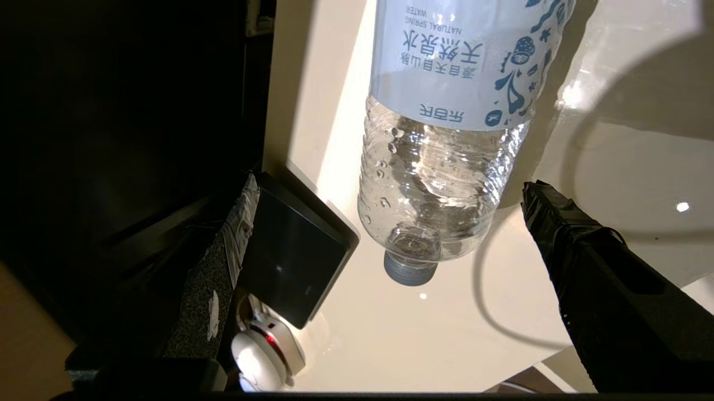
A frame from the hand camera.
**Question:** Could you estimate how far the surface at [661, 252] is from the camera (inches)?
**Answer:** 6.8 inches or so.

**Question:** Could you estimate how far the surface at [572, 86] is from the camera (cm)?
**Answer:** The camera is 16.3 centimetres from the surface at [572, 86].

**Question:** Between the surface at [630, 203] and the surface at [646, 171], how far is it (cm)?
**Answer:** About 1.7 centimetres apart.

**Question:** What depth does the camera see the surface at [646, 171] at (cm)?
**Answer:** It's 16.1 centimetres away.

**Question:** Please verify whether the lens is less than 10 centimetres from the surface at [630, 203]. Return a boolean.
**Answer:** False

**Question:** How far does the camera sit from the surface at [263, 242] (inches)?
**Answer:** It's about 12.9 inches away.

